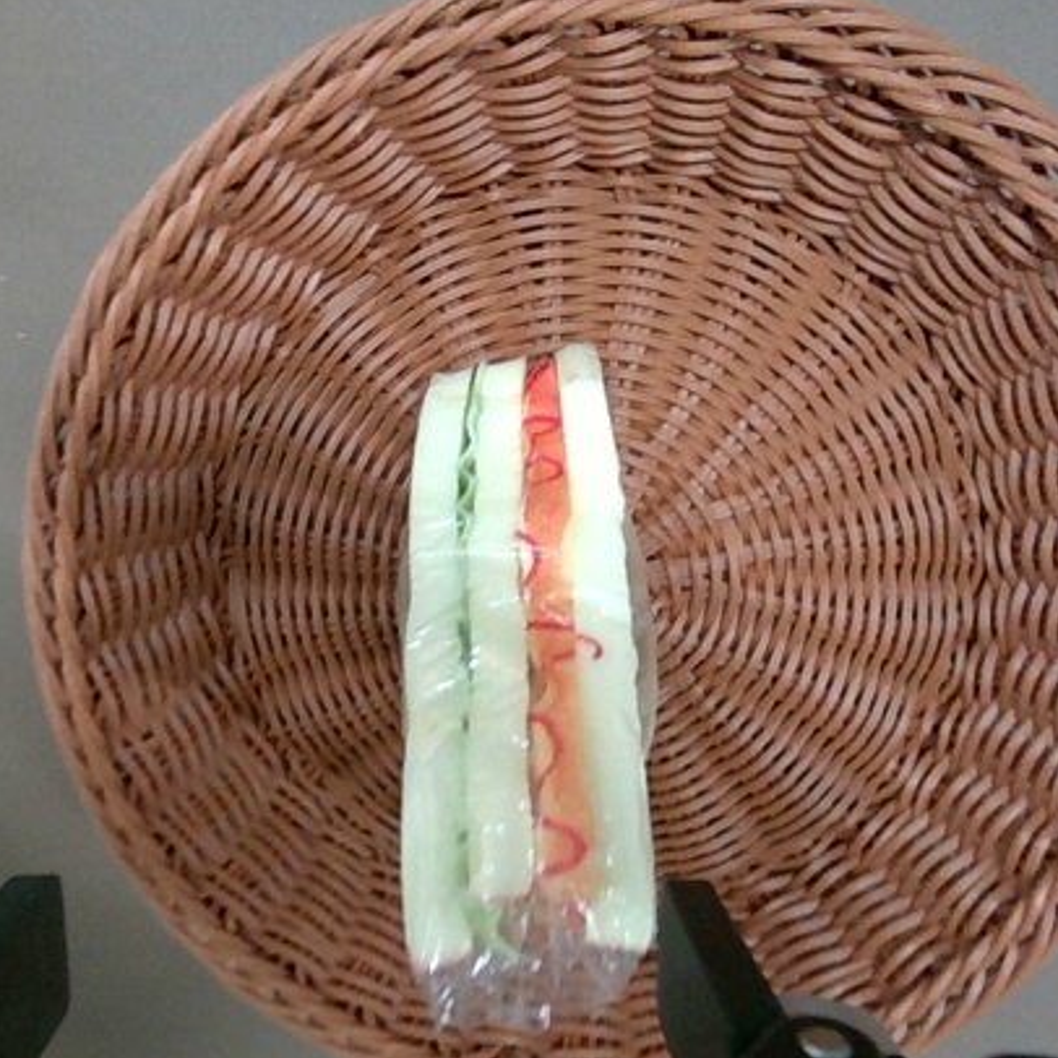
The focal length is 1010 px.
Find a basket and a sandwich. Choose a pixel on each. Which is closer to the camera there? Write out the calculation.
Basket: at (908, 454), depth ≈ 27.6 cm
Sandwich: at (530, 689), depth ≈ 20.9 cm
Comparison: 20.9 < 27.6
Closer: sandwich
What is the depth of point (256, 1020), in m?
0.341
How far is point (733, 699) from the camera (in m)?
0.293
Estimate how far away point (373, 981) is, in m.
0.290
